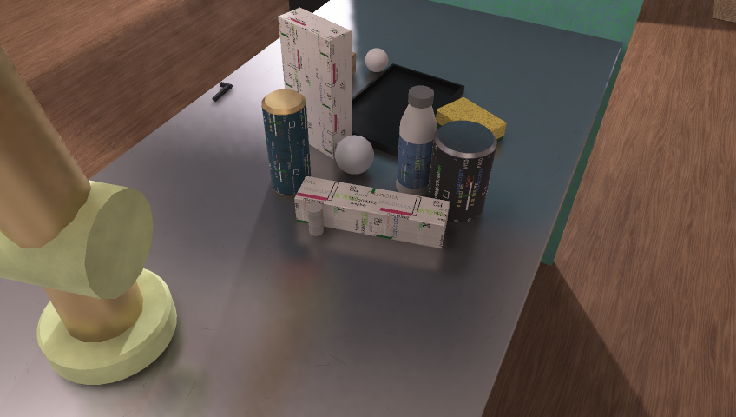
farthest of the spot at (x=351, y=215) and the spot at (x=147, y=211): spot at (x=351, y=215)
the spot at (x=147, y=211) to the spot at (x=63, y=301) straight line (cm): 10.6
the box at (x=375, y=211) distance from lens (cm): 68.6
camera range to the can at (x=462, y=168) (cm): 66.7
the ball at (x=354, y=155) distance from viewpoint (cm): 76.1
lens-to-spot at (x=63, y=301) distance (cm): 51.1
sensor-to-spot at (x=616, y=382) distance (cm): 127.7
the spot at (x=355, y=20) distance to camera (cm): 115.2
